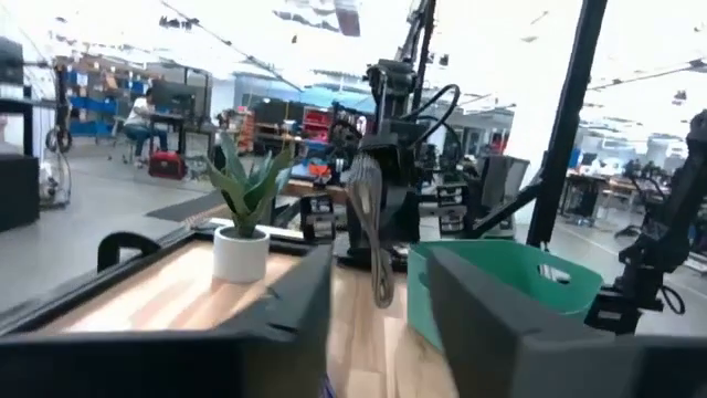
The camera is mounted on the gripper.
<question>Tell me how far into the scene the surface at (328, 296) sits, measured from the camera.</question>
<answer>That's 9.3cm.</answer>
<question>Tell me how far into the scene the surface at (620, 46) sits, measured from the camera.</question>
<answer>That's 409.1cm.</answer>
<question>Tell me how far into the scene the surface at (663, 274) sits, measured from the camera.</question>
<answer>That's 74.9cm.</answer>
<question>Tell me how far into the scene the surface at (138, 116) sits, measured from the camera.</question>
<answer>That's 504.2cm.</answer>
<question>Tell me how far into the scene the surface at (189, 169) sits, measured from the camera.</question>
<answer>That's 505.8cm.</answer>
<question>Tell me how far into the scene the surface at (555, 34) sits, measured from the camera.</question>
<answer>That's 431.2cm.</answer>
